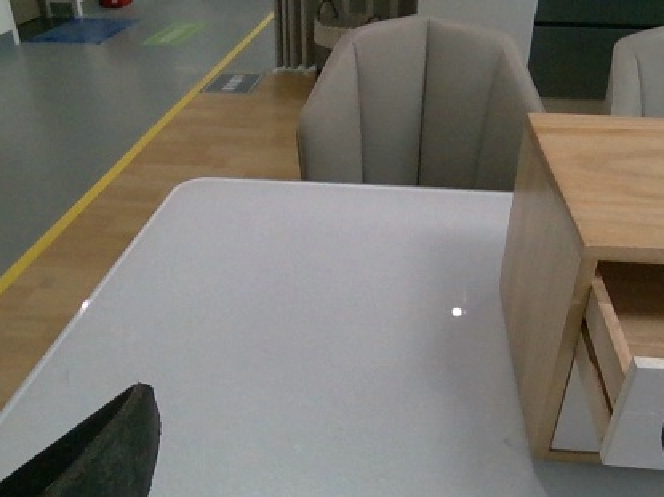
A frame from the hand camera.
[request] distance camera the spot at pixel x=359, y=56
Use centimetres. Format: JSON
[reply] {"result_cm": 116.1}
[request] Depth to the spot at pixel x=392, y=427, please. Use centimetres. Format: JSON
[reply] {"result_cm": 55.7}
[request] Does the spot at pixel x=522, y=438 fall at a range of less than 70 cm from the camera? Format: JSON
[reply] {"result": true}
[request] Can you see whether the spot at pixel x=636, y=165 or the spot at pixel x=32, y=465 is farther from the camera? Format: JSON
[reply] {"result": "spot at pixel x=636, y=165"}
[request] Where along the depth axis is the spot at pixel x=442, y=413, counting from the camera? Use centimetres. Format: JSON
[reply] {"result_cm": 57.1}
[request] What's the depth of the spot at pixel x=528, y=259 in this frame? Use centimetres. Format: JSON
[reply] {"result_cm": 57.3}
